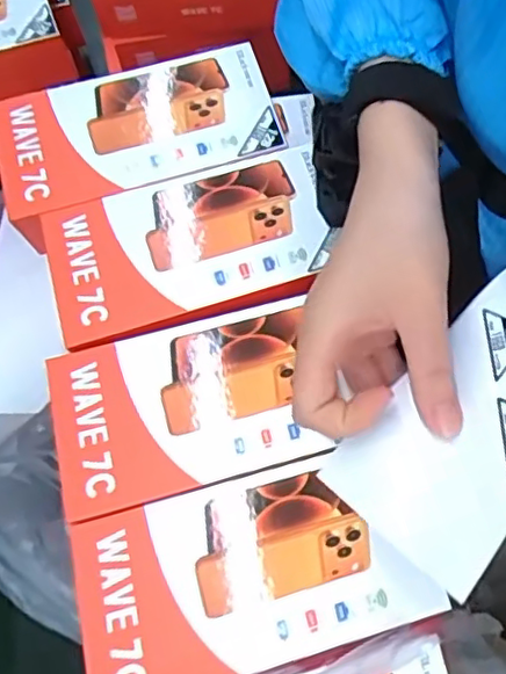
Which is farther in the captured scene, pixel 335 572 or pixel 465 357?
pixel 335 572

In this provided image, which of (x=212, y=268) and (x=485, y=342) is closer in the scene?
(x=485, y=342)

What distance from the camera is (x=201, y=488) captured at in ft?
1.234

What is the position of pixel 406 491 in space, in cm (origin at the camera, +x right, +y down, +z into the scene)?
(6.5, 6.3, 27.9)

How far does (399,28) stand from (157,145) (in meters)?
0.189

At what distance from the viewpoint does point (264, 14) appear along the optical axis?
0.571m

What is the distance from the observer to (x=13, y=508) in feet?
1.575

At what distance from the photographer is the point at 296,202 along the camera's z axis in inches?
16.38

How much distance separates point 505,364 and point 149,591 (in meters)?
0.214

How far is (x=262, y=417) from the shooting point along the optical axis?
382 mm

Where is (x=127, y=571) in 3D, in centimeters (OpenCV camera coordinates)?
(-6.2, 11.7, 36.8)

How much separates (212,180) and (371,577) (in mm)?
252

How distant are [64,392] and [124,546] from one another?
0.295 ft

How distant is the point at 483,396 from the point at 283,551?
14.3 cm

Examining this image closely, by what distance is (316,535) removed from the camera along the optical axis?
0.364 m

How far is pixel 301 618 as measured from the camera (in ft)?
1.163

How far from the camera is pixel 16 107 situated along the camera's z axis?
1.476 ft

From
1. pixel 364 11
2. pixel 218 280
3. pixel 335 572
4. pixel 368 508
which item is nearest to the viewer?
pixel 368 508

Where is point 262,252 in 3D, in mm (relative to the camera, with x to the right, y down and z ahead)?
(7, -53, 409)

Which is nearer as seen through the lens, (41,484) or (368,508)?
(368,508)

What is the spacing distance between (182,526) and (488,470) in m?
0.175

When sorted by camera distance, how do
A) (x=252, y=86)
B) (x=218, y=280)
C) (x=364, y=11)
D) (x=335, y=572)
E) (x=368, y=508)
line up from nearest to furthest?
(x=368, y=508) → (x=364, y=11) → (x=335, y=572) → (x=218, y=280) → (x=252, y=86)

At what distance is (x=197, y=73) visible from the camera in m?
0.450
